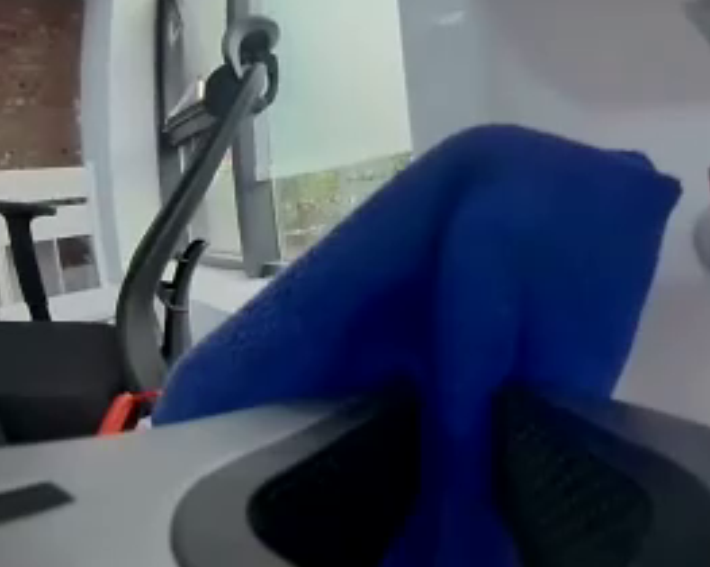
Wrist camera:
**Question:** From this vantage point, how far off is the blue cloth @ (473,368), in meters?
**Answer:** 0.098 meters from the camera.

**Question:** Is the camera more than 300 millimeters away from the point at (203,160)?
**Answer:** Yes

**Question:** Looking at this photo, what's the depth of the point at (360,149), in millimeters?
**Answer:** That's 1159 millimeters.

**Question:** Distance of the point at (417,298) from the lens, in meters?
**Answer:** Looks like 0.100 meters.

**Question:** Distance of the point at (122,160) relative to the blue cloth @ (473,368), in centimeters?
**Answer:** Estimated: 238.5 centimeters.

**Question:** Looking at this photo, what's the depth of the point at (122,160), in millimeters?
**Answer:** Its depth is about 2036 millimeters.

